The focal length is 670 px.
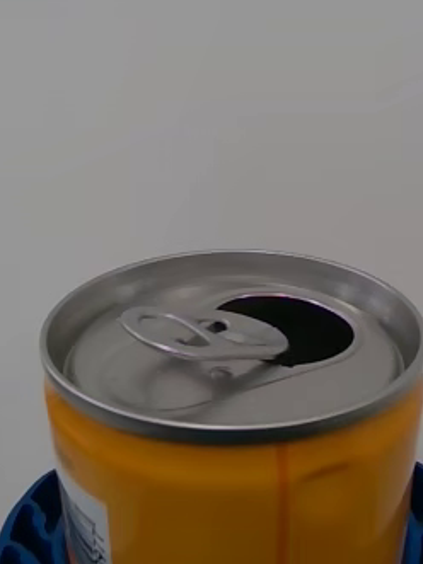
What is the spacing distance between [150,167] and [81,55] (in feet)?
0.151

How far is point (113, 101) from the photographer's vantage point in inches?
8.79

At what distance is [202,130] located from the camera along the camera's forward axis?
211 millimetres

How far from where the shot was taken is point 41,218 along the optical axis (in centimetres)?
25.3

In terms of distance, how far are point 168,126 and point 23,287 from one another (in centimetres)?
9.5

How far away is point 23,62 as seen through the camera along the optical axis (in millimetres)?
238

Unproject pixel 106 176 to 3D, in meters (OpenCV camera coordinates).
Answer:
(-0.036, -0.037, 0.233)

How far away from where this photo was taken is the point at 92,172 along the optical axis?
23.5cm

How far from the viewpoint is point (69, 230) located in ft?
0.812

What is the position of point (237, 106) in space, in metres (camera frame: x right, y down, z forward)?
(0.008, -0.054, 0.204)

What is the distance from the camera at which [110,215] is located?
0.237 metres

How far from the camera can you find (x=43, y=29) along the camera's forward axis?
230 mm

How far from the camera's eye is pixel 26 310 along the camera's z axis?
10.66 inches

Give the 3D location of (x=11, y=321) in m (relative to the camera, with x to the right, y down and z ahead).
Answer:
(-0.081, 0.016, 0.277)
